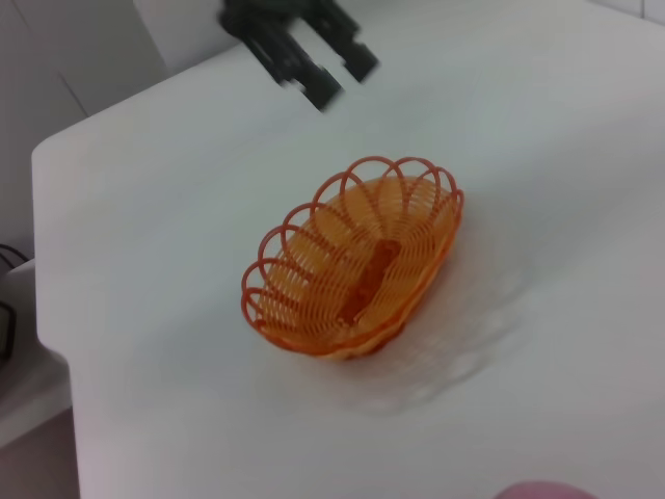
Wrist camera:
Prompt: What distance is pixel x=268, y=215 from the camera at in meters? Return JSON.
Response: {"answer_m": 0.57}

Prompt: Camera-to-basket near x=356, y=268 range in meters? Return JSON.
Response: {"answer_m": 0.47}

Prompt: Depth ordering question: pixel x=245, y=436 in front of pixel x=53, y=448 relative to the camera? Return JSON.
Response: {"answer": true}

Prompt: So how far away from us is pixel x=290, y=476 in this picture in meters? Return JSON.
Response: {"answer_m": 0.37}

Prompt: So which is further, pixel x=494, y=128 or pixel x=325, y=415? Return JSON.
Response: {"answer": "pixel x=494, y=128"}

